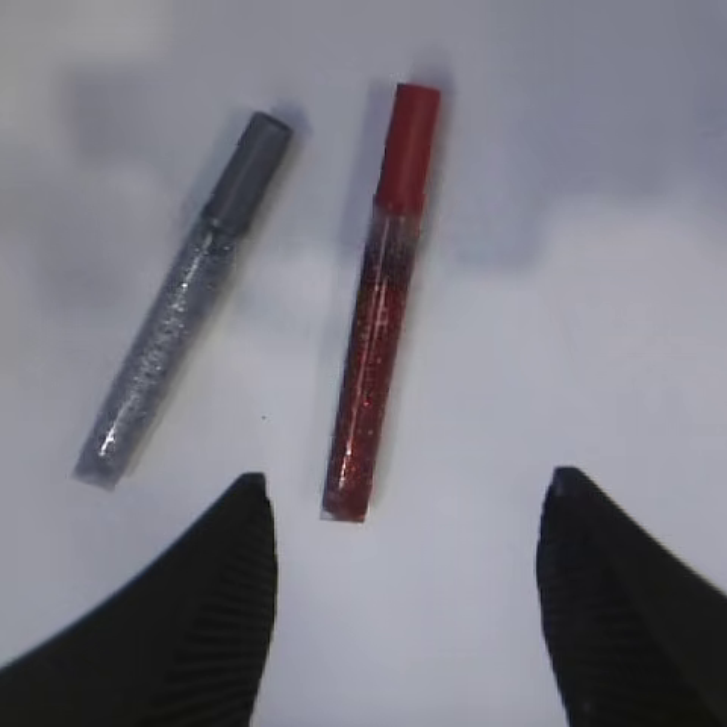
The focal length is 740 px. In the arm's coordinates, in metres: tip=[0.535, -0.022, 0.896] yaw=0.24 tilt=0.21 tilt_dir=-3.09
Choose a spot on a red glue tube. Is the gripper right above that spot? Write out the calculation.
Red glue tube: pixel (379, 303)
Spot straight below the gripper: (468, 295)
Gap right in the picture ≈ -0.024 m
Gap up in the picture ≈ 0.000 m
Picture right, in the arm's axes = (cos(yaw), sin(yaw)) = (cos(0.24), sin(0.24)) = (0.971, 0.238)
Picture up, in the arm's axes = (-sin(yaw), cos(yaw)) = (-0.238, 0.971)
Move = gap right * picture right + gap up * picture up = -0.024 * (0.971, 0.238) + 0.000 * (-0.238, 0.971) = (-0.023, -0.006) m
New position = tip + move = (0.535, -0.022) + (-0.023, -0.006) = (0.512, -0.028) m
Distance to move = sqrt((-0.023)^2 + (-0.006)^2) = 0.024 m
Lined up (within 0.02 m)? 0.024 >= 0.02, so no
